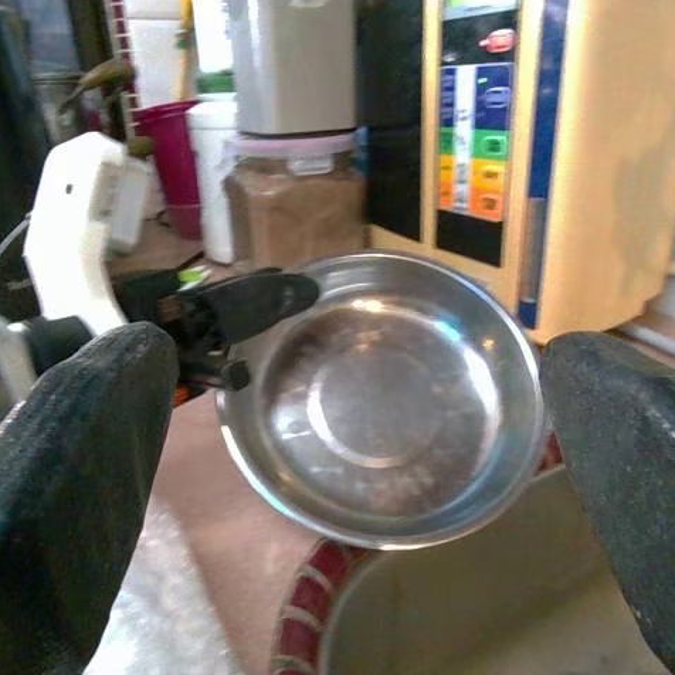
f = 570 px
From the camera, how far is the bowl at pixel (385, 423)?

Around 29.1 centimeters.

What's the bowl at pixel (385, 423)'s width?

I'd put it at 14.7 centimeters.

